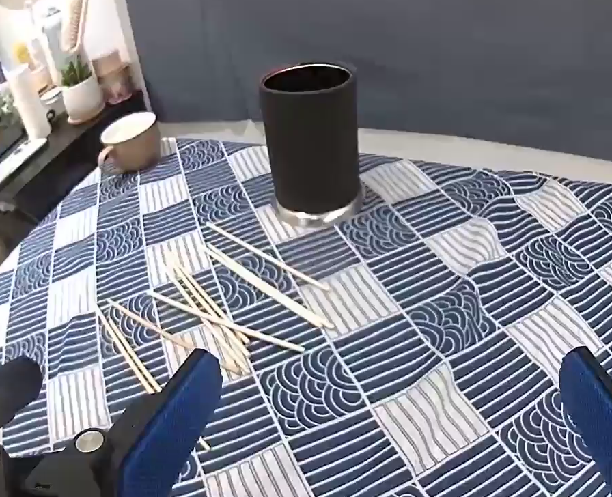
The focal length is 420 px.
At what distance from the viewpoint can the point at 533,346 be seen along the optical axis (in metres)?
0.331

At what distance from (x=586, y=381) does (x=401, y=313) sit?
0.304 m

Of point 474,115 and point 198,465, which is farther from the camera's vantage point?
point 474,115

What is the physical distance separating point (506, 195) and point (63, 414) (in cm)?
56.0

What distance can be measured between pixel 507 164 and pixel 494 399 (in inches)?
15.79

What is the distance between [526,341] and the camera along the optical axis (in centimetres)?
33.6

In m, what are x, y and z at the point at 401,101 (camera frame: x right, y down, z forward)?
(0.137, -0.219, 0.587)

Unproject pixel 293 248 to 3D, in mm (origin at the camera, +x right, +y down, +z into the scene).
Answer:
(-14, 0, 472)

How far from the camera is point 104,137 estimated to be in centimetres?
62.3

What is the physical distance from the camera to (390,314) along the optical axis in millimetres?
387

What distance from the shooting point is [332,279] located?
431 millimetres

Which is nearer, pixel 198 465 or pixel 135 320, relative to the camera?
pixel 198 465

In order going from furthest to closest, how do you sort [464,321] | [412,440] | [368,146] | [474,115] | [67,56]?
1. [67,56]
2. [368,146]
3. [474,115]
4. [464,321]
5. [412,440]

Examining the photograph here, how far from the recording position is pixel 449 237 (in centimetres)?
45.2

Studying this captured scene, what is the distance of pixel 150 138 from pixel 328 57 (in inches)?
12.14

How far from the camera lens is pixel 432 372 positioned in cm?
32.8

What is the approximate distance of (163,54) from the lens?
2.261ft

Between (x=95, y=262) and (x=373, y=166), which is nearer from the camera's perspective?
(x=95, y=262)

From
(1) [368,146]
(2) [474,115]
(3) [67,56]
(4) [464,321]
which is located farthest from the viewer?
(3) [67,56]

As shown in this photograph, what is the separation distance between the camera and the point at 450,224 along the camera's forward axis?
0.467m

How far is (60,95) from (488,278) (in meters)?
0.868

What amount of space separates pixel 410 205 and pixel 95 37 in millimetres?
726

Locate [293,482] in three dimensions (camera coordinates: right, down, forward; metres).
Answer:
(-0.016, 0.176, 0.284)
